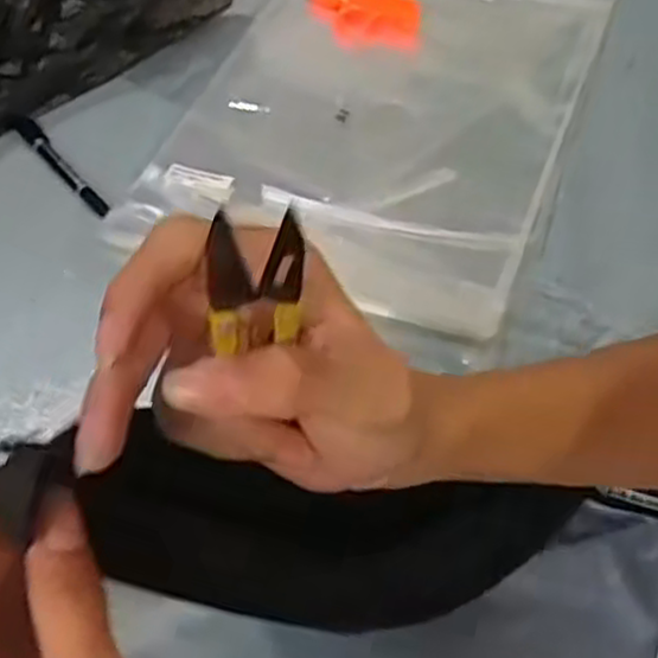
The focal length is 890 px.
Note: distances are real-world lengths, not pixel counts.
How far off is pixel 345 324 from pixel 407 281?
0.933ft

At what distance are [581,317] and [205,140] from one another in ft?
0.95

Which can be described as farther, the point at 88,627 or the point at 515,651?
the point at 515,651

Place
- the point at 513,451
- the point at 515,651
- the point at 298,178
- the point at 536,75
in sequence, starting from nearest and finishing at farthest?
the point at 513,451 → the point at 515,651 → the point at 298,178 → the point at 536,75

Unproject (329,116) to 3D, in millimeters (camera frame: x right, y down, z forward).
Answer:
(-1, -155, 657)

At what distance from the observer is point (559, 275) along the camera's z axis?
555mm

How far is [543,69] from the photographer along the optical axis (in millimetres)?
701

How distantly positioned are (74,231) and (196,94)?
6.25 inches

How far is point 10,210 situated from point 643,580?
447 millimetres

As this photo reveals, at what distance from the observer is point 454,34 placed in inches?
28.71

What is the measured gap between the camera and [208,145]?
63.6 cm

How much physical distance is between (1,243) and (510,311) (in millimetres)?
326

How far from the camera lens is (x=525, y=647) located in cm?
41.0

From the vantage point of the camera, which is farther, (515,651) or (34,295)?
(34,295)

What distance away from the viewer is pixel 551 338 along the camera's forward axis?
0.53 m

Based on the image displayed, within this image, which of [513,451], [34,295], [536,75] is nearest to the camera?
[513,451]

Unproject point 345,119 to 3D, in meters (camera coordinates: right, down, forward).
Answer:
(0.011, -0.154, 0.659)

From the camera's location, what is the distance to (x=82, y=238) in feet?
1.91

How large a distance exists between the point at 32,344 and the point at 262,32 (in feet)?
1.16

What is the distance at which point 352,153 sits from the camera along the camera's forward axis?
2.095ft

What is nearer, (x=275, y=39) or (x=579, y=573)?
(x=579, y=573)

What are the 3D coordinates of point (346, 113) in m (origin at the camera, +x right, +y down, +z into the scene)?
(0.012, -0.158, 0.660)

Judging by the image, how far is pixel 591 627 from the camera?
413 mm
